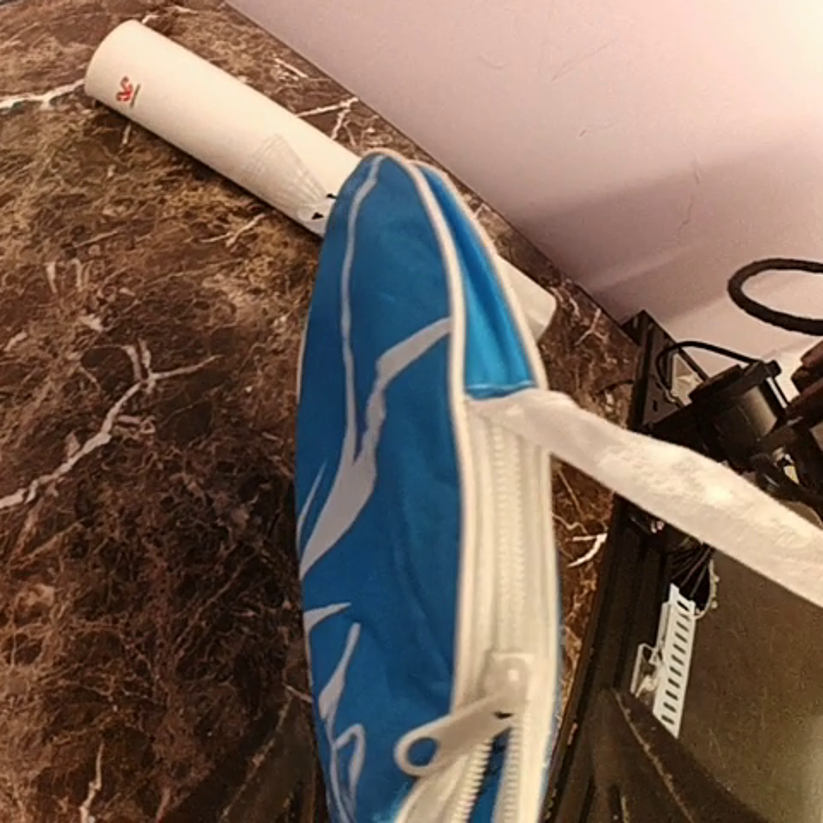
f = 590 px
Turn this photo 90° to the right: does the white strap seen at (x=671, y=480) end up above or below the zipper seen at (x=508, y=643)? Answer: Below.
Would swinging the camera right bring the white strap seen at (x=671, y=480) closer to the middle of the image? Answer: Yes.
